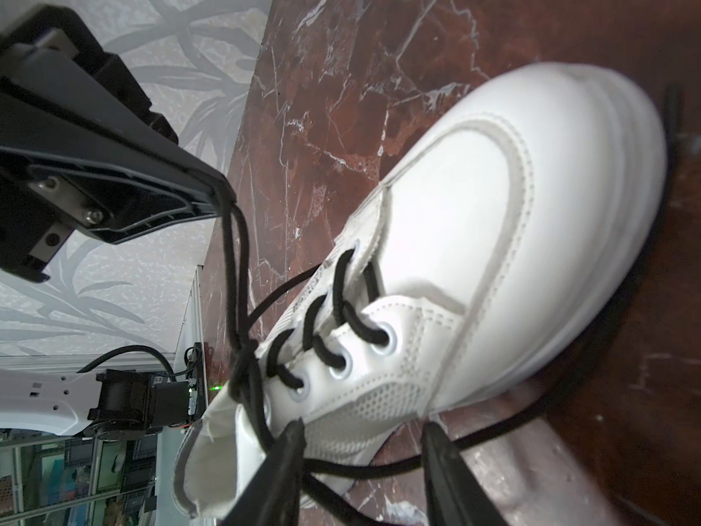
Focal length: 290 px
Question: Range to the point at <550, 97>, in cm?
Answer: I'd say 7.1 cm.

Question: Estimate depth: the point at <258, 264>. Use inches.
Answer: I'd estimate 14.3 in.

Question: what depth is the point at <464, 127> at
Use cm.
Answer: Maybe 8.6 cm.

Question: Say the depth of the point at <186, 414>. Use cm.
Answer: Estimated at 48.9 cm.

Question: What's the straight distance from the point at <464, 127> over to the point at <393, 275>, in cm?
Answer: That's roughly 4.6 cm.

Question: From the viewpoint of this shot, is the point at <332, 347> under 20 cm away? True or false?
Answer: true

